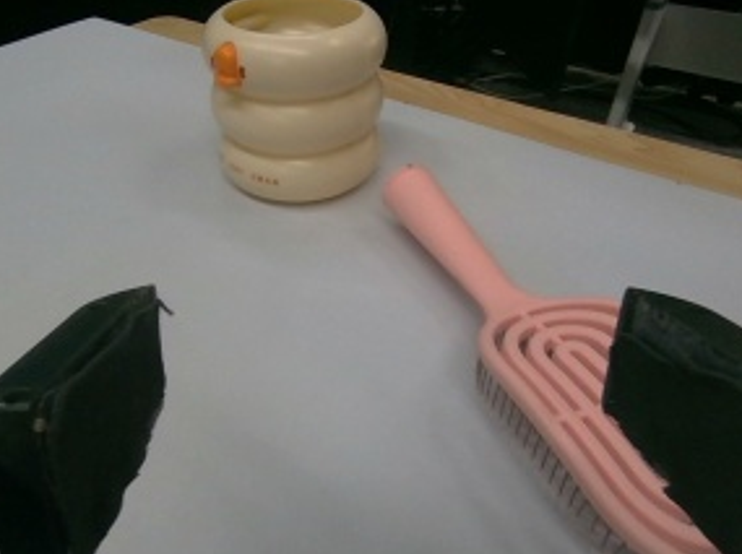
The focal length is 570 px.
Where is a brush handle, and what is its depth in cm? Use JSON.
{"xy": [417, 201], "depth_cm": 29.0}
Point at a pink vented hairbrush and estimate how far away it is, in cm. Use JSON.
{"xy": [545, 342], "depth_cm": 22.3}
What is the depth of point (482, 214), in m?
0.335
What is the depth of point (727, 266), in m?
0.296
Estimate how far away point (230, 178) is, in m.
0.350
